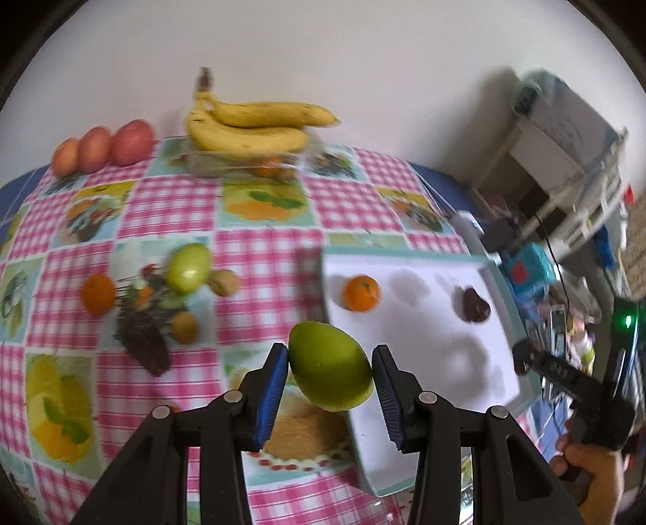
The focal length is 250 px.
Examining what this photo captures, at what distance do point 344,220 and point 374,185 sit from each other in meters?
0.133

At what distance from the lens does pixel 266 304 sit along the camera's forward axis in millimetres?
220

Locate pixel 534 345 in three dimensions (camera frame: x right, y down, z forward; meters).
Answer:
(0.222, 0.066, 0.191)

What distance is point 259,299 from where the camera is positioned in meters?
0.221

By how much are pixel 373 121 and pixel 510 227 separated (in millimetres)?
316

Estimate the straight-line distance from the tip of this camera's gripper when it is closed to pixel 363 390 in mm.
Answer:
34

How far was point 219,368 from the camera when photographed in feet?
0.582

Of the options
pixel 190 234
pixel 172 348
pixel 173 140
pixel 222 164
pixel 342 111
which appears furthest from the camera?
pixel 342 111

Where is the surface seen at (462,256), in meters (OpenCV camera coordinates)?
(0.186, -0.038, 0.302)

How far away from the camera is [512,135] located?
0.401 metres

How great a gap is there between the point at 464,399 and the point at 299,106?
41.3 cm

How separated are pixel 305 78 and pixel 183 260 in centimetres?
35.8

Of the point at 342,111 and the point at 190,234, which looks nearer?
the point at 190,234

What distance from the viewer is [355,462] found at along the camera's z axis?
166mm

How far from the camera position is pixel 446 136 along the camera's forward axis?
17.70 inches

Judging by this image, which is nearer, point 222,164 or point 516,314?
point 222,164

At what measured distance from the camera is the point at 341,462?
0.164 m

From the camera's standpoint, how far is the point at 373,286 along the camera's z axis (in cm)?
22.3

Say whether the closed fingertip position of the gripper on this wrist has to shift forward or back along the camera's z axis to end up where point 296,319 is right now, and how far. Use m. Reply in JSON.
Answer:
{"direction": "forward", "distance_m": 0.092}

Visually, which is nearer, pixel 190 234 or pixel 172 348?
pixel 172 348

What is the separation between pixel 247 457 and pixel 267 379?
0.121 meters

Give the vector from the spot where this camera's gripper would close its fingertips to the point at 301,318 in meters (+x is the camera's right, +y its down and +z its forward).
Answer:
(-0.023, -0.004, 0.094)

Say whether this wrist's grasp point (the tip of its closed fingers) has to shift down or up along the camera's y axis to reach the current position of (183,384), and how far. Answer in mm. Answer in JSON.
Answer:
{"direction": "down", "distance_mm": 45}

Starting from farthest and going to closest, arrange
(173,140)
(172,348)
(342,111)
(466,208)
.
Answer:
(466,208)
(342,111)
(173,140)
(172,348)

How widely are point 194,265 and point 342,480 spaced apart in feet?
0.703

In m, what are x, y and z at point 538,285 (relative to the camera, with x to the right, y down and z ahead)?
(0.393, 0.004, 0.336)

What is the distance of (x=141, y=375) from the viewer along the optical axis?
15.0cm
